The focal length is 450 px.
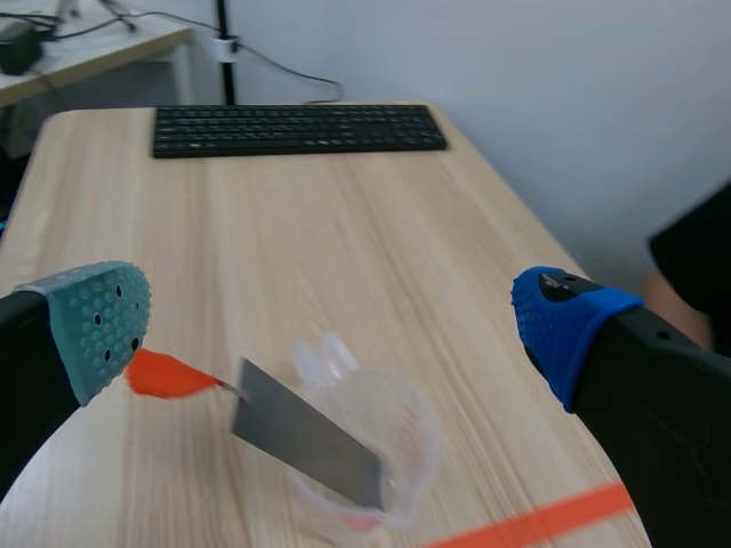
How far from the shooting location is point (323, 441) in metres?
0.281

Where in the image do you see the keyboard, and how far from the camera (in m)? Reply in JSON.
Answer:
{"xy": [298, 128], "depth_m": 0.647}

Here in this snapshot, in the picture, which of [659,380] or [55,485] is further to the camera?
[55,485]

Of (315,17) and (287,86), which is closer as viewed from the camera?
(315,17)

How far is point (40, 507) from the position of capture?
285 mm

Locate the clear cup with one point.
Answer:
(402, 424)

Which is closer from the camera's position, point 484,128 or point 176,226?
point 176,226

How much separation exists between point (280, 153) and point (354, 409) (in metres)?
0.404

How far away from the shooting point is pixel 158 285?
1.403ft

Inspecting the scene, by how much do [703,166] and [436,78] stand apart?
442 millimetres

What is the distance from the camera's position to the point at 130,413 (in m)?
0.336

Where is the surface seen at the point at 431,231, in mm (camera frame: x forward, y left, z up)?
(539, -71, 48)

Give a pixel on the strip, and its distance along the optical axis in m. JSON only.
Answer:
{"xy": [303, 434], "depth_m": 0.264}

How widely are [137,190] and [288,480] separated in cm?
38.9

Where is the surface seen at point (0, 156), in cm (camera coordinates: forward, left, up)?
(85.6, 72.3, 22.3)

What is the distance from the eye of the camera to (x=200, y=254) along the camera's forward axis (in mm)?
465

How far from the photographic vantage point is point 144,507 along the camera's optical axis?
29.2 cm

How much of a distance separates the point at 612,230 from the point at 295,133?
58.1 cm

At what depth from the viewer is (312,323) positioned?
0.419 meters

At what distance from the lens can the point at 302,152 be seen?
0.622 metres
